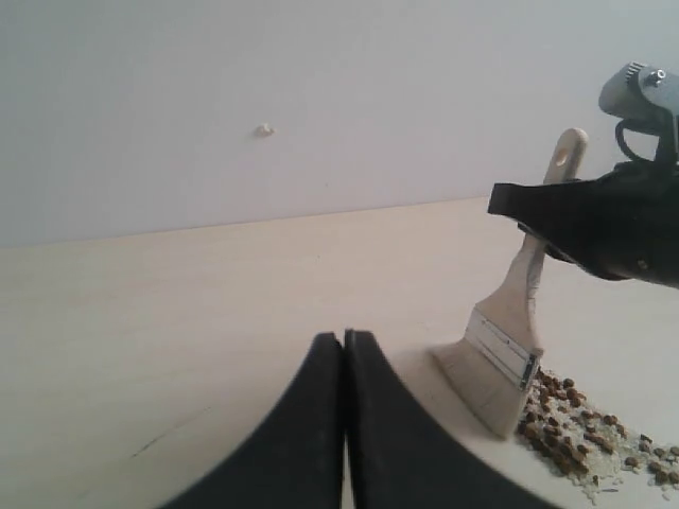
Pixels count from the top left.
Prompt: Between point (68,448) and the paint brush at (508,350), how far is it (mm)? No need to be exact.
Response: 312 mm

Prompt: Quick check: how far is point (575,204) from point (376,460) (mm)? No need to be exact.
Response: 250 mm

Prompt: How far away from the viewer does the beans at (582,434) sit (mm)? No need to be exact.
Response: 381 mm

